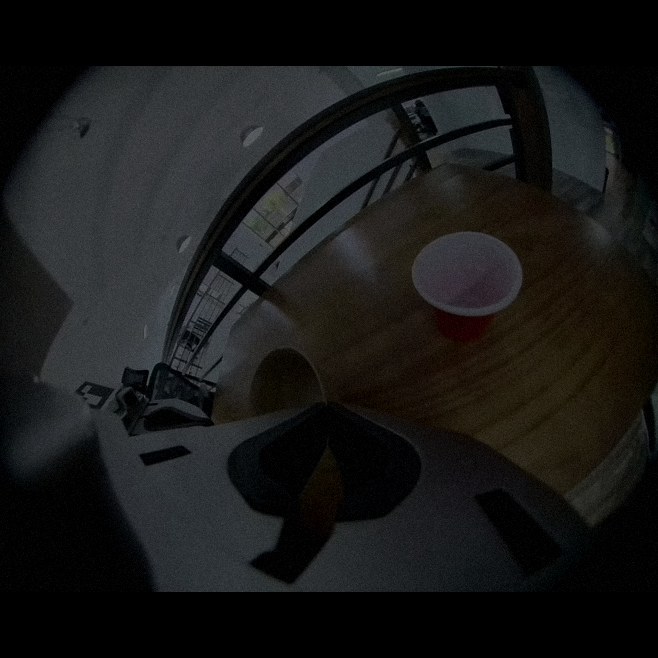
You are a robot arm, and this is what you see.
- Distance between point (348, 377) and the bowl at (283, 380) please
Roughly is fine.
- About 9cm.
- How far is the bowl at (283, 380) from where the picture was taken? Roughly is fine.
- About 16cm.
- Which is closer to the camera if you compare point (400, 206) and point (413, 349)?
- Point (413, 349).
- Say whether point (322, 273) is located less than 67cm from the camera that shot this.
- Yes.
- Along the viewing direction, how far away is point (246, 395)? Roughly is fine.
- About 35cm.
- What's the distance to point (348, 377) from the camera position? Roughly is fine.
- About 21cm.
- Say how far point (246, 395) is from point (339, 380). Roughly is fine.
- About 28cm.
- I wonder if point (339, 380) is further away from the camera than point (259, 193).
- No.
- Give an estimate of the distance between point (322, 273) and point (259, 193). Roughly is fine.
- About 30cm.
